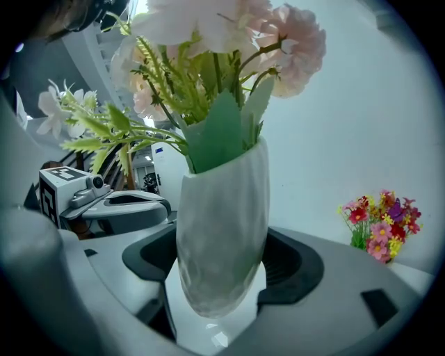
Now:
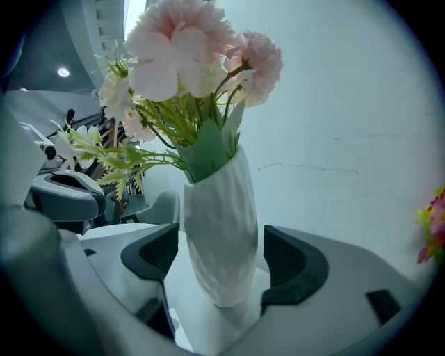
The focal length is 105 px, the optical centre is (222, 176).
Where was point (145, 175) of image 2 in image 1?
[162, 184]
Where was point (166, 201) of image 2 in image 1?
hidden
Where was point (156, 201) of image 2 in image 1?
hidden
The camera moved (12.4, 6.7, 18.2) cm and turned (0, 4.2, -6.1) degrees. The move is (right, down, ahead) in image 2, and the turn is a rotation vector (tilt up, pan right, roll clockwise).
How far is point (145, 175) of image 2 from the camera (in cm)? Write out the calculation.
Match in image 1: (162, 184)
Lens distortion: too large to triangulate
Depth ≈ 247.5 cm
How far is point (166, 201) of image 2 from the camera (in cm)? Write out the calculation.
Match in image 1: hidden, so can't triangulate
Depth ≈ 66.1 cm
